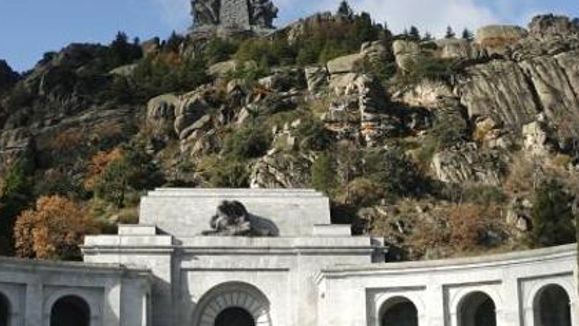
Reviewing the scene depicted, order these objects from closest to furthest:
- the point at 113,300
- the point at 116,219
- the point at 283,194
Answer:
1. the point at 113,300
2. the point at 283,194
3. the point at 116,219

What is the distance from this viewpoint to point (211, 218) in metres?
52.1

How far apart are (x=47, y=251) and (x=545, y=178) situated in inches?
1452

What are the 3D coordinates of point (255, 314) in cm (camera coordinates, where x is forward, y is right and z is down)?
(4962, -175, 765)

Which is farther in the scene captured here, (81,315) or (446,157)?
(446,157)

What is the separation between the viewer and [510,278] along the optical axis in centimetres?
4427

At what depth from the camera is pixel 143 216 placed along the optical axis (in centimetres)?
5217

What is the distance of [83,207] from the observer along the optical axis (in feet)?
237

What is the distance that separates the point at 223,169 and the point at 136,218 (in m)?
13.6

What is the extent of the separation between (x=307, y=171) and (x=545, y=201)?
73.3 feet

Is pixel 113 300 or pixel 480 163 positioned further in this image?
pixel 480 163

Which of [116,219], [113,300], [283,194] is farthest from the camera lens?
[116,219]

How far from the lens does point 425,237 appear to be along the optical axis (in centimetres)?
6598

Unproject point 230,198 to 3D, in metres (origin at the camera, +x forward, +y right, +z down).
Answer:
(53.03, -3.22, 1.94)

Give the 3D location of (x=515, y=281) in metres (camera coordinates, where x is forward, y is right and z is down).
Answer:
(44.09, 9.96, 5.24)

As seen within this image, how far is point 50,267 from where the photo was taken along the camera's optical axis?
44510 millimetres

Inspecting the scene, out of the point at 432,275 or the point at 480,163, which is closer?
the point at 432,275

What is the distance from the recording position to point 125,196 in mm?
74659

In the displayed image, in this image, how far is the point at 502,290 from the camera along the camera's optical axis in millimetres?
44605

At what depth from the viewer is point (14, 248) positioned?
6252 centimetres

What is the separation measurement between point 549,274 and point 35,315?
75.2 ft

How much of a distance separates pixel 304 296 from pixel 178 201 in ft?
29.5

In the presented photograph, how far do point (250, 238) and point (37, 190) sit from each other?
3256 centimetres
